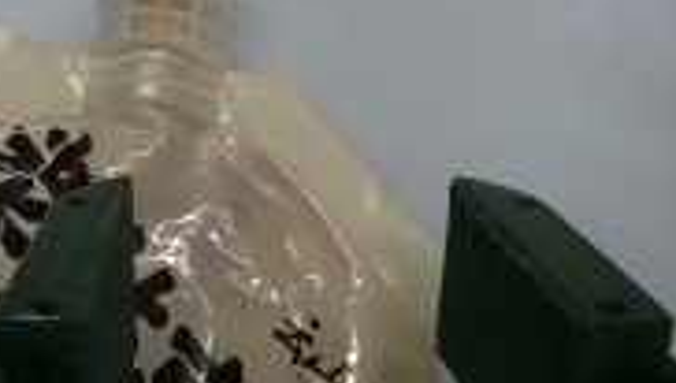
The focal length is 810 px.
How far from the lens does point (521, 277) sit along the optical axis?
0.080m

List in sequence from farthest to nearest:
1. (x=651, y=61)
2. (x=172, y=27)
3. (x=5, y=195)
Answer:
1. (x=651, y=61)
2. (x=172, y=27)
3. (x=5, y=195)

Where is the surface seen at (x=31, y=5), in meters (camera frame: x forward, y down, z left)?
(0.137, -0.033, 0.055)

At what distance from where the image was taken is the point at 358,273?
121 millimetres

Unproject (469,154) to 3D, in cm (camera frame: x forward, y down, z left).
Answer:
(14.0, -0.6, -2.1)

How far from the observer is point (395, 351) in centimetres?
11.4

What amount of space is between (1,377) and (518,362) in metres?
0.048

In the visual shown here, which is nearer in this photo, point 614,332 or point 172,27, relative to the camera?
point 614,332

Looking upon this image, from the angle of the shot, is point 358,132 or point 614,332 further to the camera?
point 358,132

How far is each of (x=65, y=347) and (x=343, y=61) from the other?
0.090 meters

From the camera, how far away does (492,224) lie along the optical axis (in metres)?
0.088

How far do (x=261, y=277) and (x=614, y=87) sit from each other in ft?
0.247

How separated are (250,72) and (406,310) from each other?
5.0 cm

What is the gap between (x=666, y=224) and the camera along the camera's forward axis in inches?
5.52

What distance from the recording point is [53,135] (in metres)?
0.110

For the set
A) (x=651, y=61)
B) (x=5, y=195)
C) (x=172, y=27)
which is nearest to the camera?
(x=5, y=195)

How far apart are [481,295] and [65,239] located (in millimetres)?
44

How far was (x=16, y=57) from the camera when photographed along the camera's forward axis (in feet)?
0.433

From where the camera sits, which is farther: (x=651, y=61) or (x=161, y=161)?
(x=651, y=61)

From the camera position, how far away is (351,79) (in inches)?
5.60

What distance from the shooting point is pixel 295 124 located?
13.3 cm

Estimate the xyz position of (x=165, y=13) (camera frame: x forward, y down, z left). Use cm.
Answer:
(13.2, -3.0, 2.9)

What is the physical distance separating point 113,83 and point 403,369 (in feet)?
0.207
